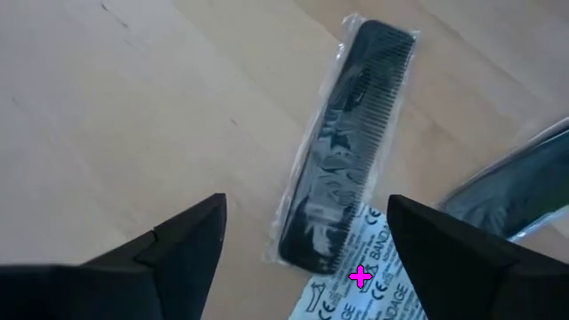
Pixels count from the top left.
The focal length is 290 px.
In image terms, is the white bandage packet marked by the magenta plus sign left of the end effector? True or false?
False

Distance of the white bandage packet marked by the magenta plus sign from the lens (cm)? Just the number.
12.4

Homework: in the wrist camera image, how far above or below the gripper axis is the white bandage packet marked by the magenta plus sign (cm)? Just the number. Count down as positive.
3.5

